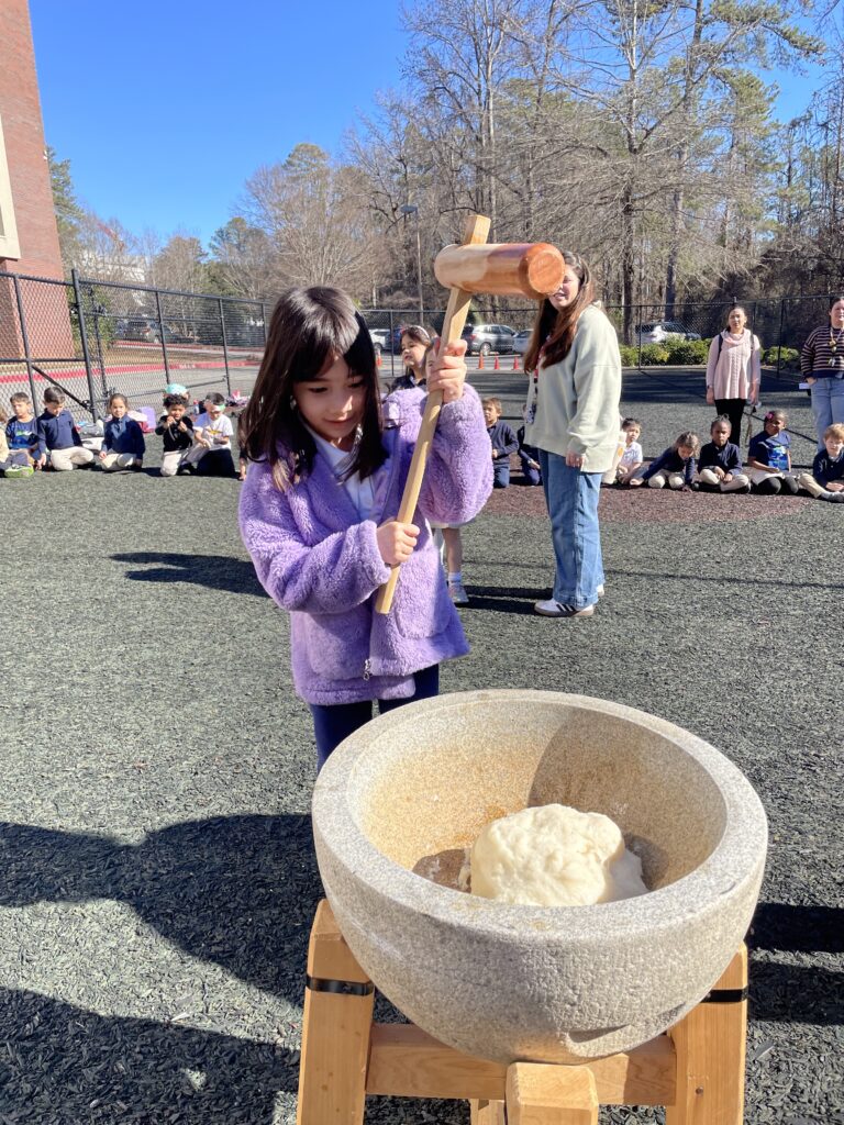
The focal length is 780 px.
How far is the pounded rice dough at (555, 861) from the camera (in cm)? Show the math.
Edge pixels: (466, 857), (640, 858)
True size ~ 27.6 cm
Size in the image = sqrt((640 - 466)**2 + (858 - 857)**2) = 174 px
Distance from the camera = focal length * true size / size in the image = 780 * 27.6 / 174 = 123.7 cm
